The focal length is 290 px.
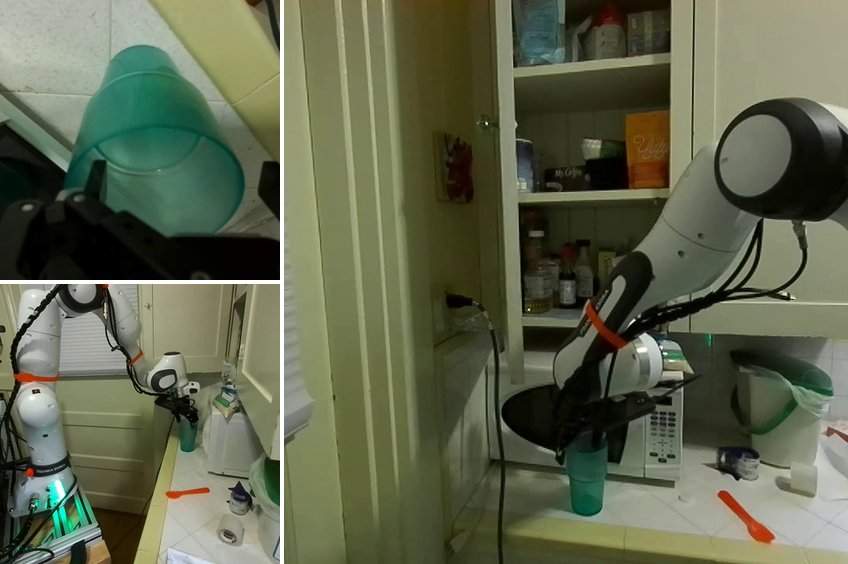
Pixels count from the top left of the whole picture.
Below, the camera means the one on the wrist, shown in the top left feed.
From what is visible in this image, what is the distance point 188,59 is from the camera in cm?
23.7

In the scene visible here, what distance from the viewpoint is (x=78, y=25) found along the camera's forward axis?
0.22 meters

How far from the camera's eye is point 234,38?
0.23 meters

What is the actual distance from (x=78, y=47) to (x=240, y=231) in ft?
1.01

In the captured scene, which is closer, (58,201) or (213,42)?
(58,201)

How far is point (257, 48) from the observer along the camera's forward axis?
232mm

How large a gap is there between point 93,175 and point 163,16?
14.3 cm

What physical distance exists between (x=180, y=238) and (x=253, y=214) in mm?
304

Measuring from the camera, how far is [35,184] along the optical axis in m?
0.22

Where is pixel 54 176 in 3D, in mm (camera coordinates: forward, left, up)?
(237, 72, -31)

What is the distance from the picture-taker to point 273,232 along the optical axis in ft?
1.17

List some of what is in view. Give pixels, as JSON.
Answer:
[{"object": "cup", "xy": [149, 102]}]

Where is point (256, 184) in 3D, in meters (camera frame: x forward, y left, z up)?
(0.335, -0.134, -0.051)

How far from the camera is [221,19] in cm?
21.9

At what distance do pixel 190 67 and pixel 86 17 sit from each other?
9.3 cm

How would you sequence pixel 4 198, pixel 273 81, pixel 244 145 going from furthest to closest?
pixel 244 145, pixel 273 81, pixel 4 198

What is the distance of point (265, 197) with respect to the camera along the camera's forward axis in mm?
158

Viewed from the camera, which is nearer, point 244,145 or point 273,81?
point 273,81
